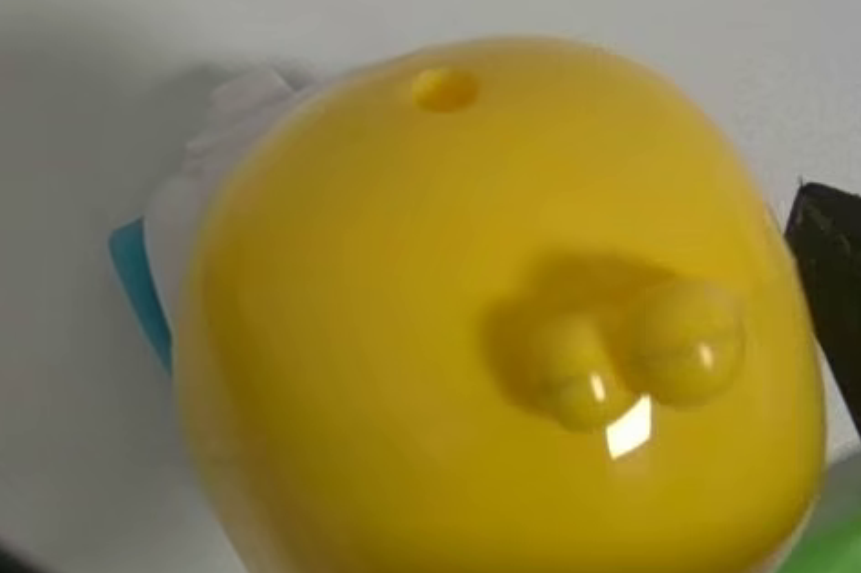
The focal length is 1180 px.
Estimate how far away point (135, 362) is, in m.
0.192
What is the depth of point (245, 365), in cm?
8.3
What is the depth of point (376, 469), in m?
0.076
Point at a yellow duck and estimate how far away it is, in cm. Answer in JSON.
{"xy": [506, 411], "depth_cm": 7.2}
